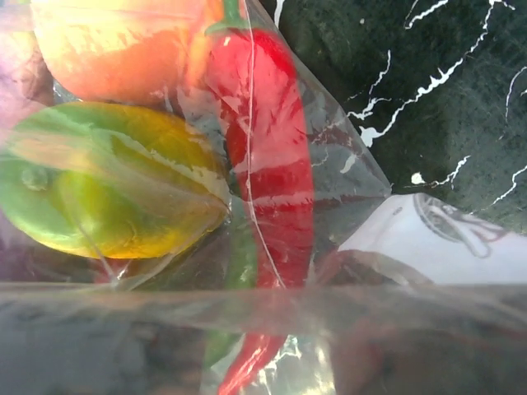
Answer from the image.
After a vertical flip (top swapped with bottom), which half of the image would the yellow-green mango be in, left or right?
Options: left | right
left
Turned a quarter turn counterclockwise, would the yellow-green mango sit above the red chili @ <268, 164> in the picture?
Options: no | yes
no
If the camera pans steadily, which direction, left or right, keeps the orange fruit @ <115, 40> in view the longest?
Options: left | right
left
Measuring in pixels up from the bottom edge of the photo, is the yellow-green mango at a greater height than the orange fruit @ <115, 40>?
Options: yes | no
no
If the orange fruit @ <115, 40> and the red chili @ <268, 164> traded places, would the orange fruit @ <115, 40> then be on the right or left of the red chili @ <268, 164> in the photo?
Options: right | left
right
